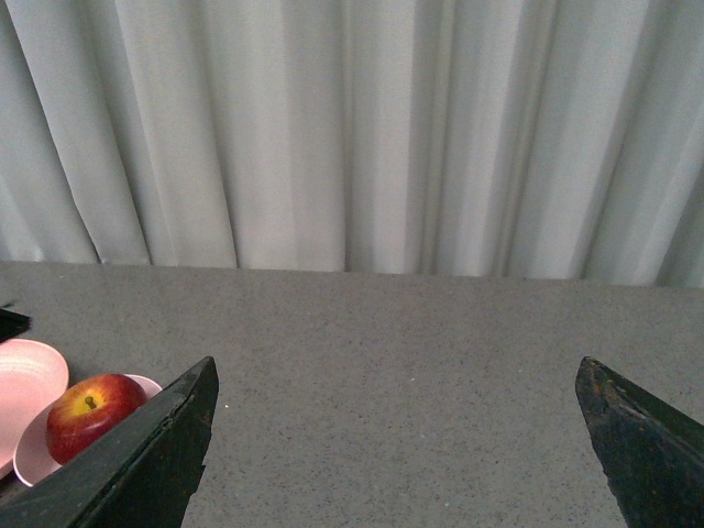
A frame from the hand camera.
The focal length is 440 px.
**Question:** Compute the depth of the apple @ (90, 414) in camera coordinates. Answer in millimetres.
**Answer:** ~349 mm

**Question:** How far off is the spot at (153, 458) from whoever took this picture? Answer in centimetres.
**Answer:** ~7.3 cm

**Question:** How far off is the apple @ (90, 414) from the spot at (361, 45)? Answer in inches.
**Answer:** ~19.8 in

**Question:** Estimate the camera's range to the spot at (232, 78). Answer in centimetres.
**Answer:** ~56.4 cm

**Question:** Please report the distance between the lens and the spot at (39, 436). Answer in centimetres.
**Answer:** ~38.8 cm

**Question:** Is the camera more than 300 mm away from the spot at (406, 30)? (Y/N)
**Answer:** Y

